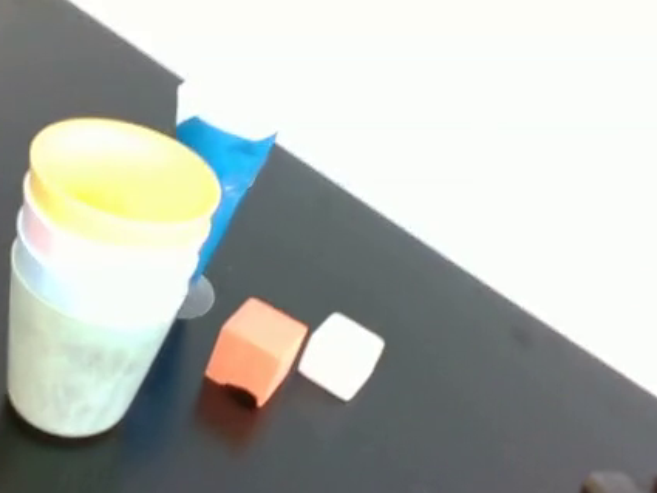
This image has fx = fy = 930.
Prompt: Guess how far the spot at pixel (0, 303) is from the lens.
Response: 0.452 meters.

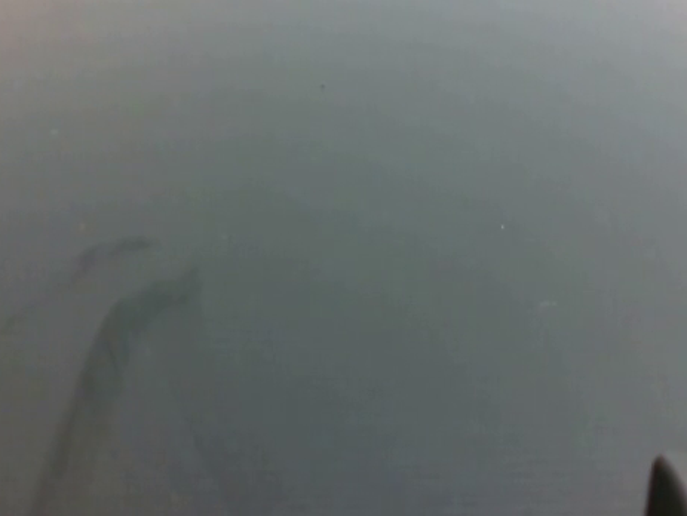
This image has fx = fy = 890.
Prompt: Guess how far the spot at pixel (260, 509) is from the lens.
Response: 0.228 meters.

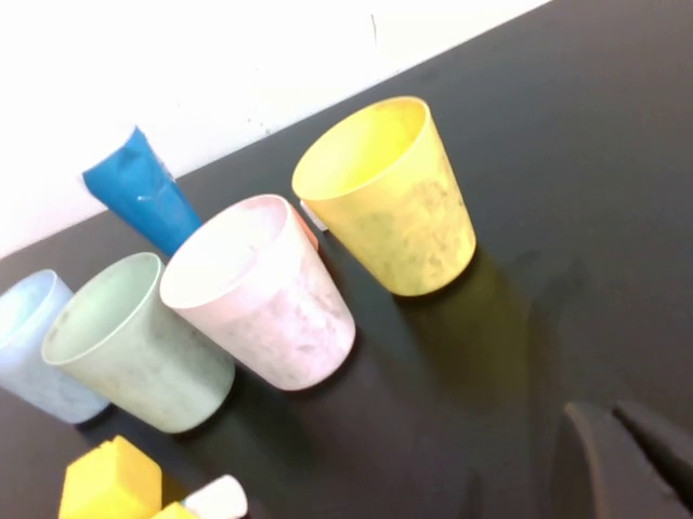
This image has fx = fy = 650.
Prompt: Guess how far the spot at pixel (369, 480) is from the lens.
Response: 0.276 meters.

